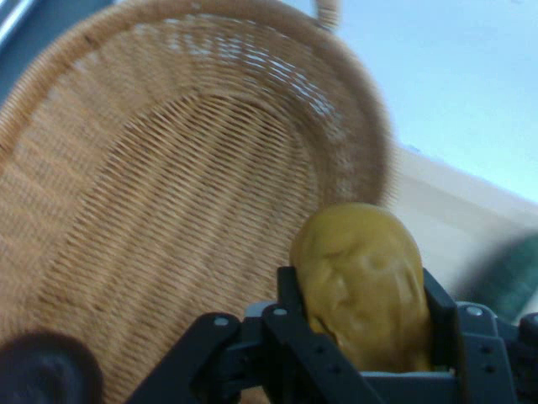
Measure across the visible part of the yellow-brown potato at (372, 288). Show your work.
True size ≈ 3.6 cm
Edge pixels: (304, 300), (423, 281)
Apparent size = √((423 − 304)² + (300 − 281)²) = 121 px
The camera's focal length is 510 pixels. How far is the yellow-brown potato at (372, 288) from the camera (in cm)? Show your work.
Depth = focal length × true size ÷ apparent size = 510 × 3.6 ÷ 121 = 15.2 cm
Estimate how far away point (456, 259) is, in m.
0.381
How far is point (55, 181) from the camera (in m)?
0.379
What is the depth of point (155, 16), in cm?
36.0
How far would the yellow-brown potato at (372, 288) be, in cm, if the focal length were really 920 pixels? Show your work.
Depth = focal length × true size ÷ apparent size = 920 × 3.6 ÷ 121 = 27.4 cm
